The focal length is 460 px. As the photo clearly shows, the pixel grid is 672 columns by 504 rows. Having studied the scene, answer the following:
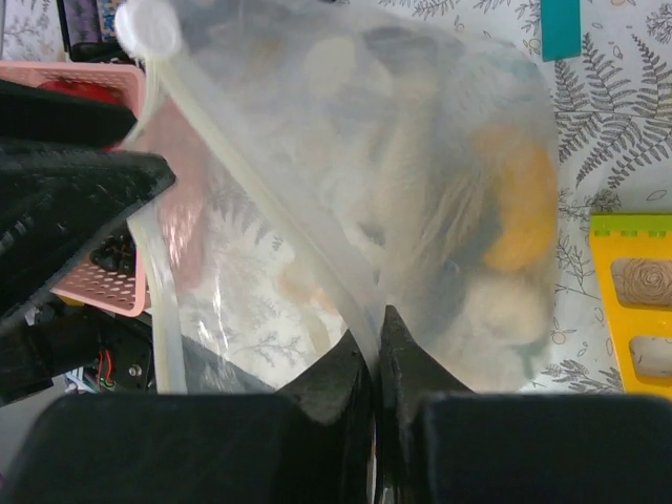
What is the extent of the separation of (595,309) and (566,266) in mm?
37

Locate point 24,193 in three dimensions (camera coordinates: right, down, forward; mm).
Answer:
(-96, -18, 150)

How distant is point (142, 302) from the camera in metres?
0.405

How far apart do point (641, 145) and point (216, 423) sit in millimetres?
341

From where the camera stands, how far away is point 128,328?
534 mm

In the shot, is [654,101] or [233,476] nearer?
[233,476]

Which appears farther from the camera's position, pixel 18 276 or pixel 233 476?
pixel 18 276

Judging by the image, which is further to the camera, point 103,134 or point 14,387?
point 14,387

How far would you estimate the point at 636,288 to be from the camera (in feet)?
0.968

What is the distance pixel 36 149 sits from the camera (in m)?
0.151

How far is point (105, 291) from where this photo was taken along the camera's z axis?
1.486ft

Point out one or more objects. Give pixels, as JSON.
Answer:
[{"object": "orange", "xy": [520, 205]}]

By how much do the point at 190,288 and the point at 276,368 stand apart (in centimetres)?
12.3

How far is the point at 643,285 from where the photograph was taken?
0.293 metres

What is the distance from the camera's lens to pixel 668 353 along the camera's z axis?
28.9cm

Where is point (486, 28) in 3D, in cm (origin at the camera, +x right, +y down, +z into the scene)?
(11.0, -16.3, 32.2)

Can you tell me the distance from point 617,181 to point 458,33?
0.157m

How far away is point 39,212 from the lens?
0.157 metres
